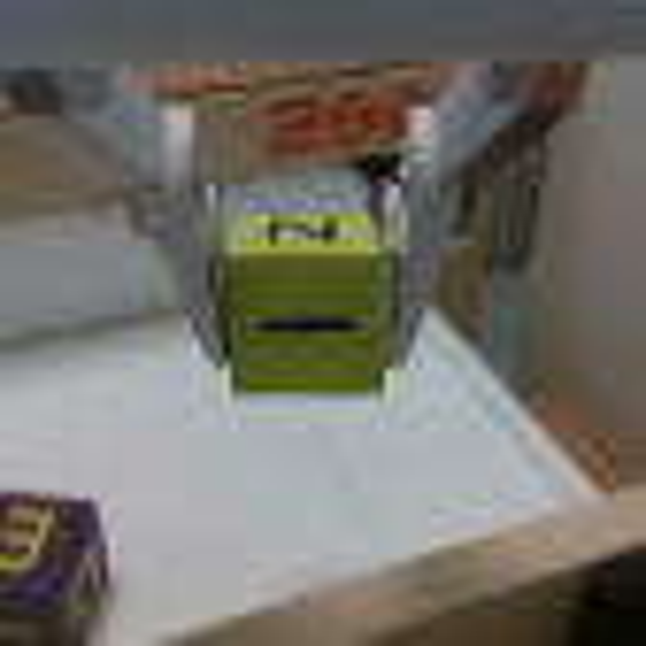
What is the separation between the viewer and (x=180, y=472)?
301 mm

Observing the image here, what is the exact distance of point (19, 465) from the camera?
303 mm

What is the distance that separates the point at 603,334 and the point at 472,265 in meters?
0.079

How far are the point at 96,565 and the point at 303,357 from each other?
11.6 cm

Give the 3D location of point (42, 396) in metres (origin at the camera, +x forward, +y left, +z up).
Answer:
(0.334, 0.118, -0.030)

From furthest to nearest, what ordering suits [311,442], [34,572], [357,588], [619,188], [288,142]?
[619,188] → [288,142] → [311,442] → [34,572] → [357,588]

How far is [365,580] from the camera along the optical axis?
0.191 meters

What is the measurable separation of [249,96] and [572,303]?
0.727 ft

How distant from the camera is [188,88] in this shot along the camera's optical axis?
33.6 centimetres

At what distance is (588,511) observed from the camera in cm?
21.0

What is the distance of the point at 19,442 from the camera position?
1.025 feet

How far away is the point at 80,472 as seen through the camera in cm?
30.0

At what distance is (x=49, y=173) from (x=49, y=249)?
0.038 m

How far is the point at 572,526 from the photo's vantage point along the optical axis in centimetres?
20.6

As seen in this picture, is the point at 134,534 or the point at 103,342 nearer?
the point at 134,534

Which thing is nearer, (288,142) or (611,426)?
(288,142)

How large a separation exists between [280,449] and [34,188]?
14.2 centimetres

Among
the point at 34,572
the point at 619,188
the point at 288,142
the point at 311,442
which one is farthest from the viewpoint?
the point at 619,188

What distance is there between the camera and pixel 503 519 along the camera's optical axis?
285 millimetres

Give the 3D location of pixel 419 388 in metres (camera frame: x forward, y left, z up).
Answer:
(0.341, -0.037, -0.027)

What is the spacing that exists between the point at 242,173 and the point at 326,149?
40 millimetres

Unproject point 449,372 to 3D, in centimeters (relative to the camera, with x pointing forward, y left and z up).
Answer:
(34.9, -5.1, -2.1)

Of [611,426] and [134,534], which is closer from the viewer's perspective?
[134,534]
